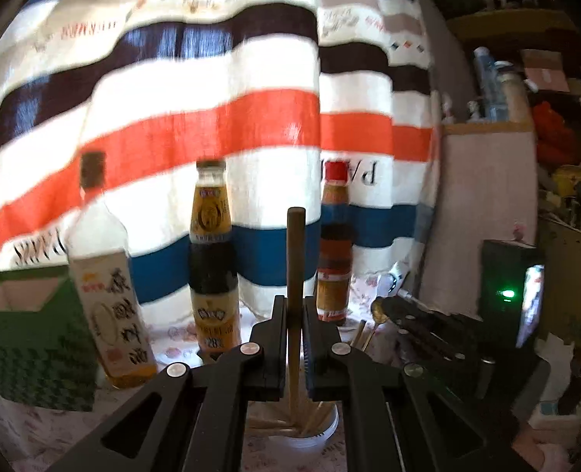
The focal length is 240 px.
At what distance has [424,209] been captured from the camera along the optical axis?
0.35m

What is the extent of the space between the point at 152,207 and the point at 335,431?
0.38 m

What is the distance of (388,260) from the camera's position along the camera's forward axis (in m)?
0.37

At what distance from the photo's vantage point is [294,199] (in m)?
0.23

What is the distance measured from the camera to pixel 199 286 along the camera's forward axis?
0.802 feet

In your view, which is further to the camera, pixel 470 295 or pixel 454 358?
pixel 470 295

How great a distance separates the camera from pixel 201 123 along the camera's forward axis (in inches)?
9.08

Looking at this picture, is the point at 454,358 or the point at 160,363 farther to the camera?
the point at 160,363

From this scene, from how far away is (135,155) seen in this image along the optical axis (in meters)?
0.19

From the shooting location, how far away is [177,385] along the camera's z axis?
0.183 feet

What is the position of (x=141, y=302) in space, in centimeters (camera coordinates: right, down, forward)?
(-18.0, 7.9, 23.6)

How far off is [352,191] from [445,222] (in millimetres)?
171

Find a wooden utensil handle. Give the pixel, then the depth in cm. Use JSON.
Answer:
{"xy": [295, 250], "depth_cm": 9.4}

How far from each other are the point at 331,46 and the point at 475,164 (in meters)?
0.29

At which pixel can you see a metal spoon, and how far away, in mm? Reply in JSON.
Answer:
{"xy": [378, 312], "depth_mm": 218}

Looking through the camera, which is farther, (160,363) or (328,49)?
(328,49)

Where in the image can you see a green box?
[30, 331]

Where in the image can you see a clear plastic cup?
(323, 433)

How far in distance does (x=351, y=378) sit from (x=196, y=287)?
222mm

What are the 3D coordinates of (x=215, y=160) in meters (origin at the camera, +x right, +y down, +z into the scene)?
(-0.079, -0.080, 0.233)

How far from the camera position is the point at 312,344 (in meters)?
0.08
